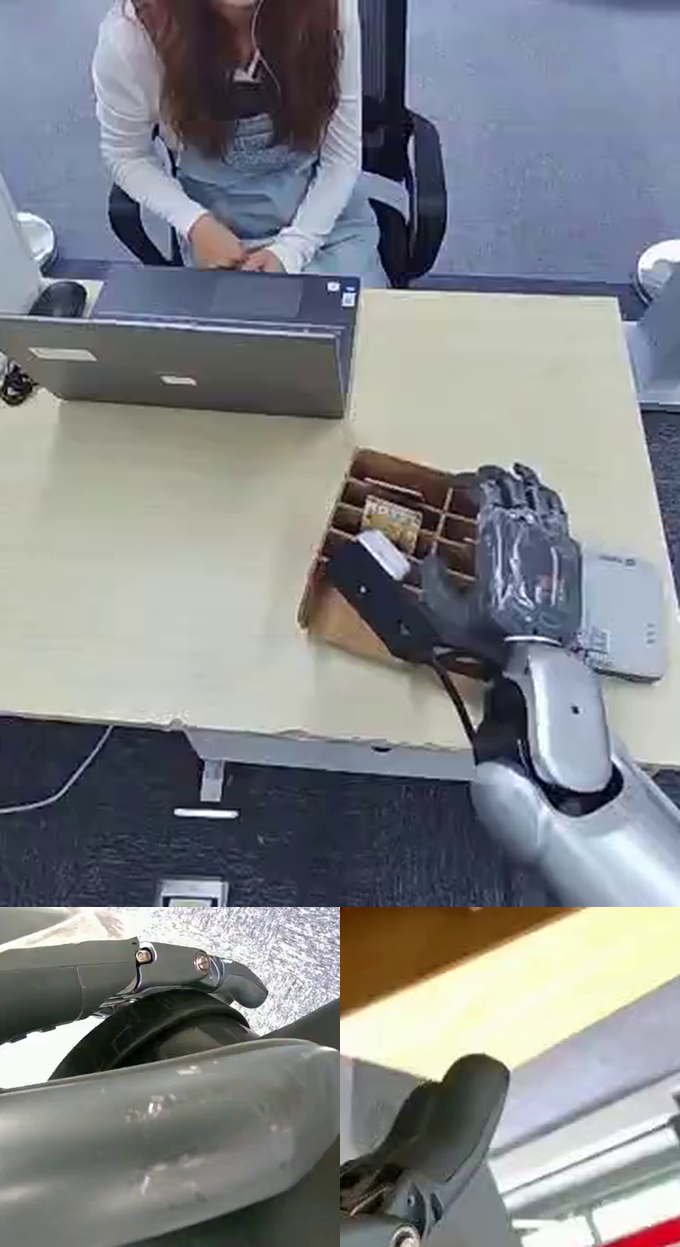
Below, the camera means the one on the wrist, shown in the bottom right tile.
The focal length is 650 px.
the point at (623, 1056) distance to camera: 10 ft
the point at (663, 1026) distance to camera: 9 ft
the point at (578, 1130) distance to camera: 12 ft
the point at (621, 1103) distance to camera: 11 ft
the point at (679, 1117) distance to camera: 12 ft
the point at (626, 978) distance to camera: 2 ft
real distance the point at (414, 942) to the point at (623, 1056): 9 ft
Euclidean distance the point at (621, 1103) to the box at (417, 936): 11 ft
